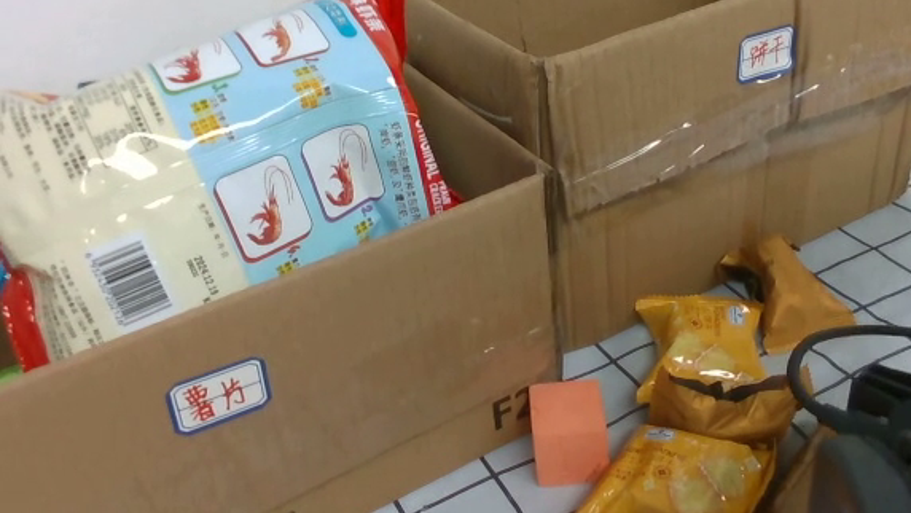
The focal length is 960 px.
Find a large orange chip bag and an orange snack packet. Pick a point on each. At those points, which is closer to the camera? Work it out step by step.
Large orange chip bag: pixel (680, 491), depth ≈ 43.6 cm
Orange snack packet: pixel (801, 308), depth ≈ 54.1 cm
Compare the depths: 43.6 < 54.1
Answer: large orange chip bag
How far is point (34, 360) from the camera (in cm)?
38.1
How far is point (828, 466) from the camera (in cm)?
10.6
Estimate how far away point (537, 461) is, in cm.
47.5
